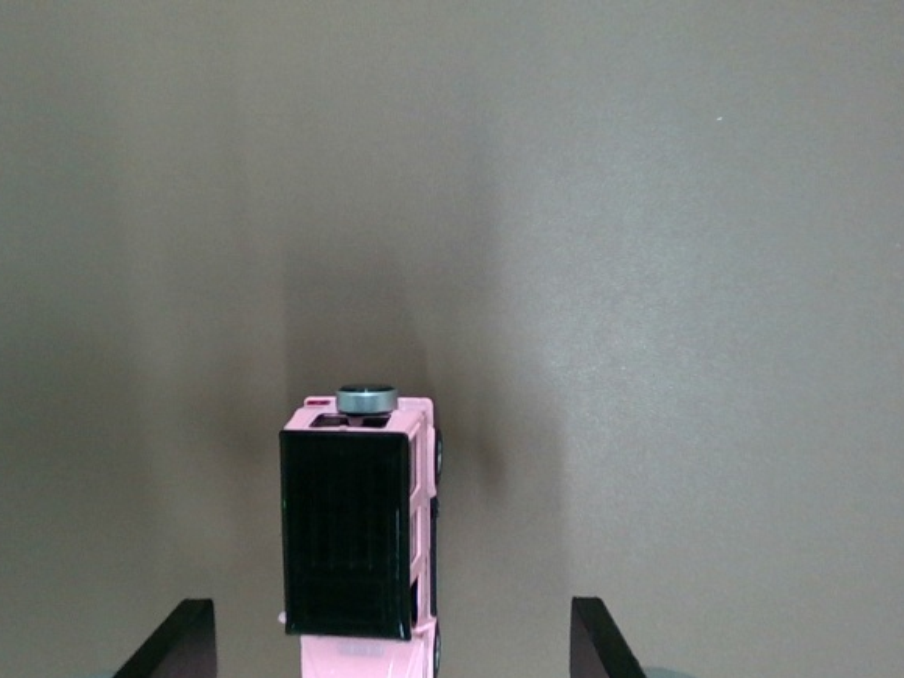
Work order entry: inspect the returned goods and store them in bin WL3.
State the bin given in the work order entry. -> The work order gives the bin as WL3.
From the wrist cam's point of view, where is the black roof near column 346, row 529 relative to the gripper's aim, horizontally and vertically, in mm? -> 17 millimeters left / 13 millimeters up
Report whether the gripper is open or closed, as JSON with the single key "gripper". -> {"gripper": "open"}
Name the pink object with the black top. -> A toy car
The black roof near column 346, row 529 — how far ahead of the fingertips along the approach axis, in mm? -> about 28 millimeters
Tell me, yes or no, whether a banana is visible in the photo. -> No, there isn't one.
